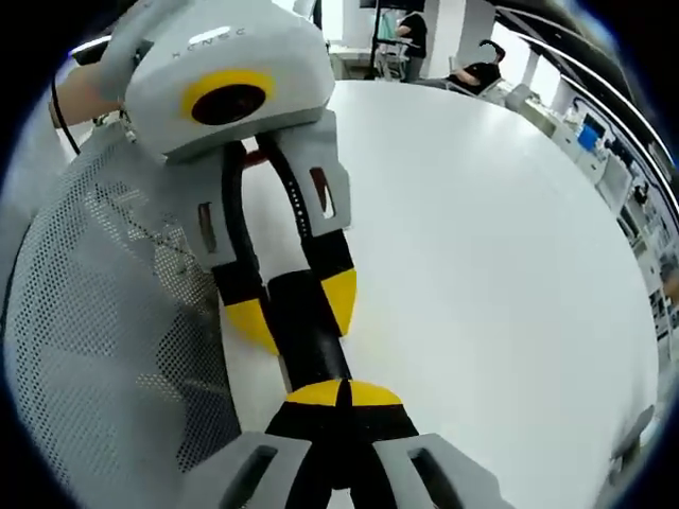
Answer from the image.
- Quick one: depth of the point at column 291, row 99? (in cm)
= 6.0
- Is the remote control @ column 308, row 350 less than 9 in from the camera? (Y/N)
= Y
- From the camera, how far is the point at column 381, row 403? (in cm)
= 7.9
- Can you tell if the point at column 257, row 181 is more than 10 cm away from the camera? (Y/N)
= Y
